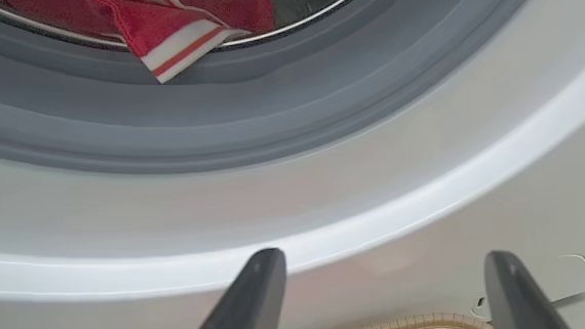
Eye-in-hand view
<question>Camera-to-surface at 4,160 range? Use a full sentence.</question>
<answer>The surface at 4,160 has a depth from the camera of 21.5 cm.</answer>
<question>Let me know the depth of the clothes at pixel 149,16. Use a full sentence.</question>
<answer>In this image, the depth of the clothes at pixel 149,16 is roughly 25.6 cm.</answer>
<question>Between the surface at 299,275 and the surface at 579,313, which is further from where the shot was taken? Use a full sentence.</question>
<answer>Of the two, the surface at 579,313 and the surface at 299,275, the farther is the surface at 579,313.</answer>
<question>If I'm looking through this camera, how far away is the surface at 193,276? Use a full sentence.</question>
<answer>The distance between the lens and the surface at 193,276 is 23.7 cm.</answer>
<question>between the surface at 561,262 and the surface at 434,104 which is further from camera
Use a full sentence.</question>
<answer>Between the surface at 561,262 and the surface at 434,104, the more distant from the lens is the surface at 561,262.</answer>
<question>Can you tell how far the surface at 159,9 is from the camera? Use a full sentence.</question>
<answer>The distance from the camera to the surface at 159,9 comes out to 26.1 cm.</answer>
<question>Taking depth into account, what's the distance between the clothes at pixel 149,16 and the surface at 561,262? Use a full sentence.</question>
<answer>The clothes at pixel 149,16 and the surface at 561,262 sit about 29.2 cm from each other.</answer>
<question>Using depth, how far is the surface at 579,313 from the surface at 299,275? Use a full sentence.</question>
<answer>The Euclidean distance from the surface at 579,313 to the surface at 299,275 measures 34.2 cm.</answer>
